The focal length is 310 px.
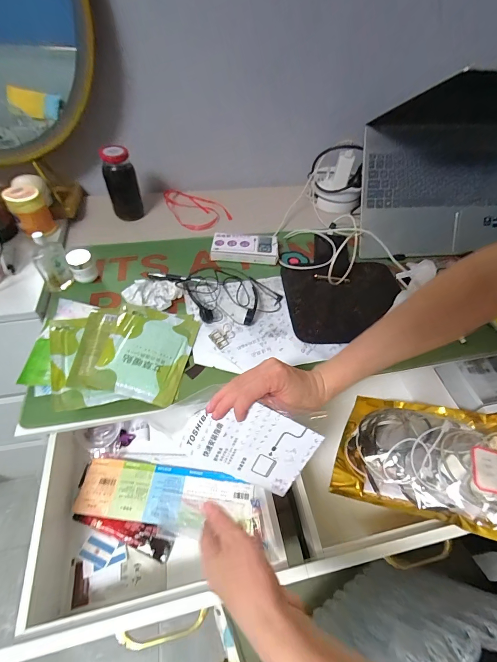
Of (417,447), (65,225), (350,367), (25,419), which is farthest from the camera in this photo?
(65,225)

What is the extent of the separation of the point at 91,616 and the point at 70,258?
51.0 centimetres

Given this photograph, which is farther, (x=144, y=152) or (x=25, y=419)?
(x=144, y=152)

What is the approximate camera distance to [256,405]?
1.113 feet

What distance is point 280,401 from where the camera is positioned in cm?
34.0

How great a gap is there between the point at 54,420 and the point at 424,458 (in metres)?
0.516

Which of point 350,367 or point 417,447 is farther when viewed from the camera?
point 417,447

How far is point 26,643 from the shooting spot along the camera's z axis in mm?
296

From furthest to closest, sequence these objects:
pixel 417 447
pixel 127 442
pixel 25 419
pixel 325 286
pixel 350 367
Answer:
pixel 325 286
pixel 127 442
pixel 417 447
pixel 25 419
pixel 350 367

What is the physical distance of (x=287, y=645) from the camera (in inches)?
7.70

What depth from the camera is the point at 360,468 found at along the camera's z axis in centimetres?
49.9

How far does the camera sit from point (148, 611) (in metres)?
0.314

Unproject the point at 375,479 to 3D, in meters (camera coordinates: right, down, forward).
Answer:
(0.189, 0.221, 0.455)

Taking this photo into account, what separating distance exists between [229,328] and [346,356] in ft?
0.722

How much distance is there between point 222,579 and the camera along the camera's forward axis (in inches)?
9.68

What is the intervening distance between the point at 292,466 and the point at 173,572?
0.765ft

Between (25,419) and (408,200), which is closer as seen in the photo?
(25,419)

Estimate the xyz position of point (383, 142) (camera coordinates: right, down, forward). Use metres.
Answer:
(0.261, -0.365, 0.594)

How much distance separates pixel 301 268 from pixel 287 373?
1.148 feet

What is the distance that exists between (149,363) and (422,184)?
0.643 meters

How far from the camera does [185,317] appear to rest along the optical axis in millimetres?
537

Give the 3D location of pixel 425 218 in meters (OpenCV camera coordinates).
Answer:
(0.376, -0.239, 0.653)

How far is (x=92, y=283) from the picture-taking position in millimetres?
584
